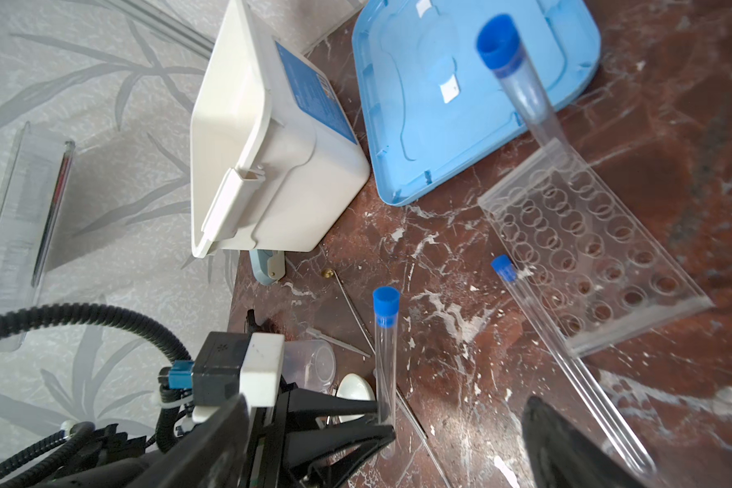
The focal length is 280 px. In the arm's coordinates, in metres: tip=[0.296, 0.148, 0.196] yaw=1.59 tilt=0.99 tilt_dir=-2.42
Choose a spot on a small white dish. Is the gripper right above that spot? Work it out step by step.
Small white dish: pixel (355, 390)
Going straight down, the gripper lands at: (541, 354)
Gap right in the picture ≈ -0.210 m
Gap up in the picture ≈ -0.054 m
Picture right, in the arm's axes = (cos(yaw), sin(yaw)) = (cos(1.59), sin(1.59)) = (-0.019, 1.000)
Picture up, in the arm's axes = (-sin(yaw), cos(yaw)) = (-1.000, -0.019)
Move = gap right · picture right + gap up · picture up = -0.210 · (-0.019, 1.000) + (-0.054) · (-1.000, -0.019) = (0.058, -0.209) m
Goal = tip + move = (0.296, 0.148) + (0.058, -0.209) = (0.354, -0.061) m
Length of the move = √(0.058² + (-0.209)²) = 0.217 m
Lined up (within 0.02 m)? 0.217 ≥ 0.02, so no
